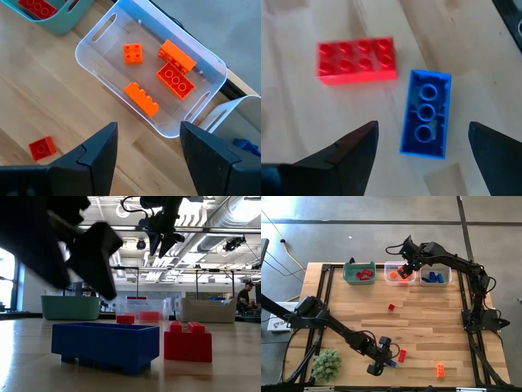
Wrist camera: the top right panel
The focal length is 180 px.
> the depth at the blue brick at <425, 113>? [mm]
137 mm
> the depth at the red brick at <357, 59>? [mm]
144 mm
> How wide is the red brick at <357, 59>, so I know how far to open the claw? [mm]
35 mm
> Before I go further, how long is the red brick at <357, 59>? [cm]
6.4 cm
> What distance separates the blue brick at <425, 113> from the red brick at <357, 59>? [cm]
7.1 cm
